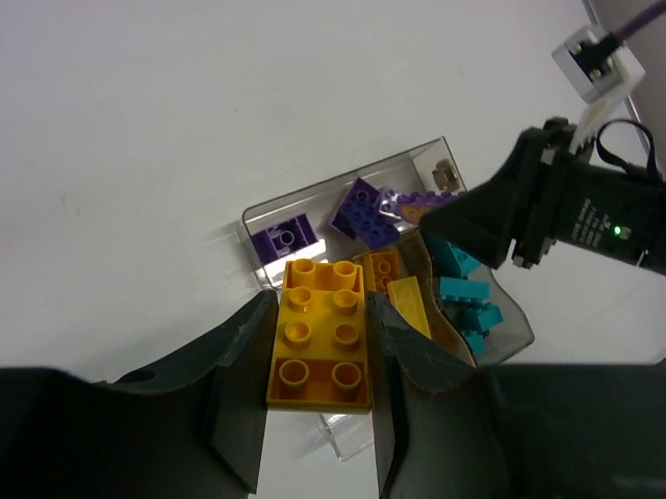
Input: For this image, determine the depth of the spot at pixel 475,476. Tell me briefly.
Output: Close to 4.0 centimetres.
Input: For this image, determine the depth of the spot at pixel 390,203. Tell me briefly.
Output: Close to 44.1 centimetres.
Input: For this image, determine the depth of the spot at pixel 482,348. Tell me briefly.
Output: Close to 44.6 centimetres.
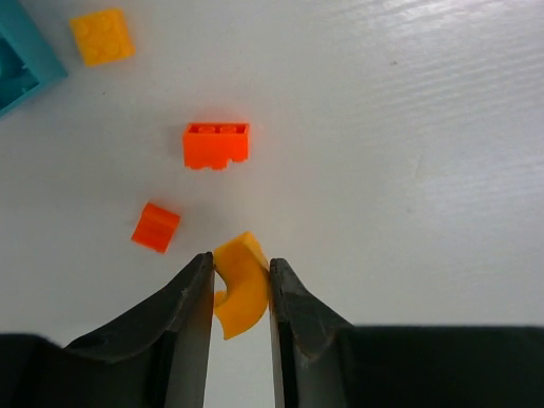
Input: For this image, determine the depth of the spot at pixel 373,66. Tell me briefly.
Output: Close to 15.6 centimetres.
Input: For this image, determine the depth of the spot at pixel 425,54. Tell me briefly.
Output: Close to 15.4 centimetres.
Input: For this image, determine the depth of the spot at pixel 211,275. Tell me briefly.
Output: Close to 13.9 centimetres.
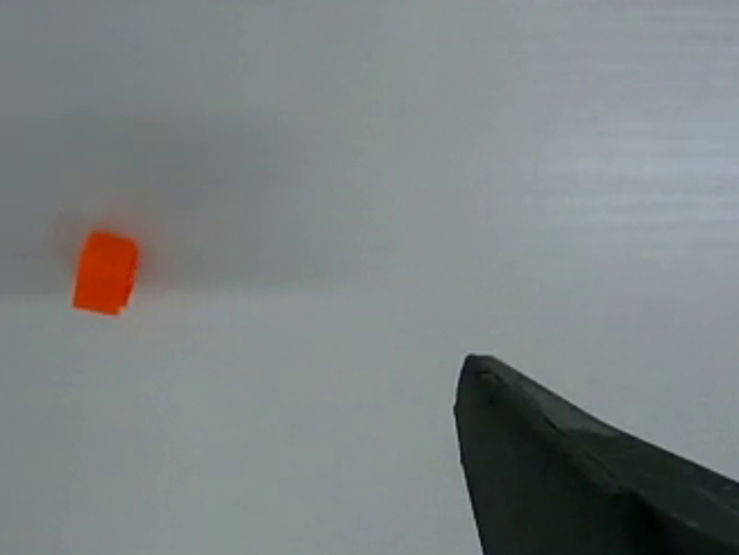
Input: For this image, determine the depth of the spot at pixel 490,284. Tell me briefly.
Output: Close to 24.8 centimetres.
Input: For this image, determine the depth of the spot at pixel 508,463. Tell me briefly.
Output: Close to 12.4 centimetres.
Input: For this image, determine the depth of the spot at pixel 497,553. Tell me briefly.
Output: Close to 13.0 centimetres.
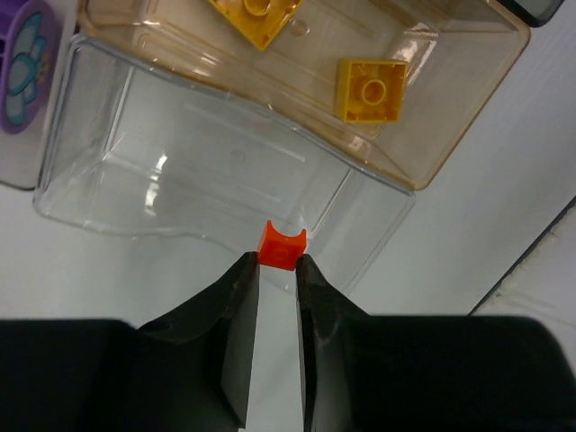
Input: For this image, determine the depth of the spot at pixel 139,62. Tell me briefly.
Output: Close to 12.7 centimetres.
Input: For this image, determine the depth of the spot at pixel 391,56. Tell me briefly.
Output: Close to 19.8 centimetres.
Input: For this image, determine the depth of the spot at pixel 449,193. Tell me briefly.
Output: Close to 24.9 centimetres.
